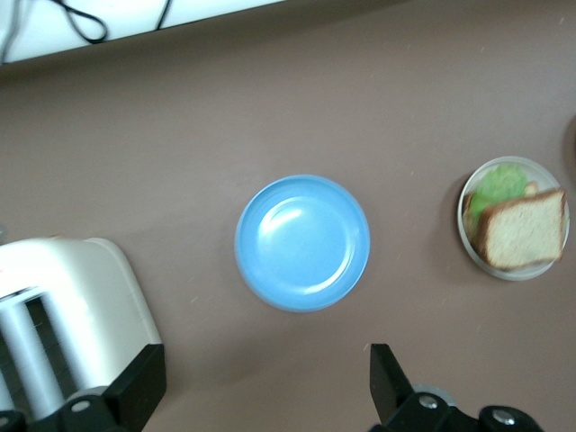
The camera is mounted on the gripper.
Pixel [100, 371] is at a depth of 34 centimeters.
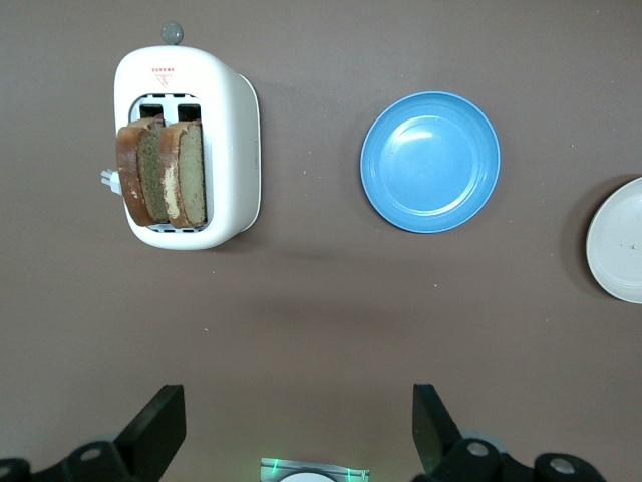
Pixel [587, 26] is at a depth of 53 centimeters.
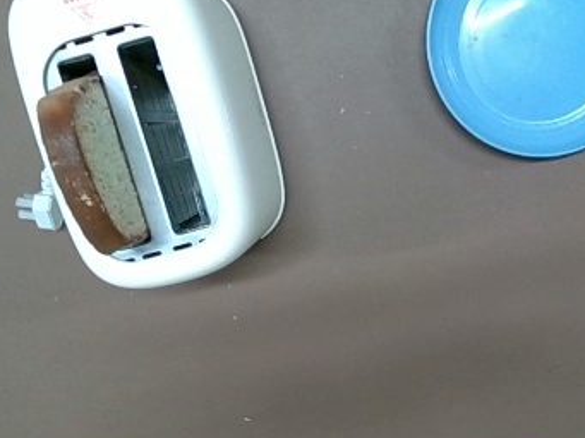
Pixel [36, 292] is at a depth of 65 centimeters.
